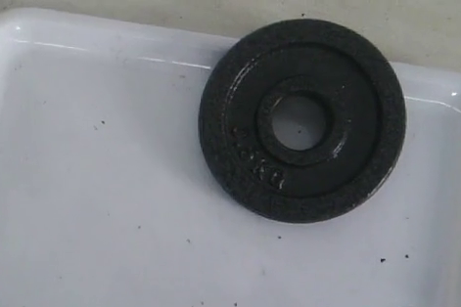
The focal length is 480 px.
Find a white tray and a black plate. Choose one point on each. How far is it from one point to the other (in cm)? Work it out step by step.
White tray: at (122, 245), depth ~ 23.0 cm
Black plate: at (302, 119), depth ~ 22.0 cm
Gap in the image plane ~ 10.2 cm
Depth gap = 23.0 - 22.0 = 1.0 cm
Total distance = sqrt(gap in the image plane**2 + depth gap**2) = sqrt(10.2**2 + 1.0**2) = 10.2 cm
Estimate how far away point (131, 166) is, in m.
0.235
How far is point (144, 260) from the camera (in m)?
0.228
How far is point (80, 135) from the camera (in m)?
0.237
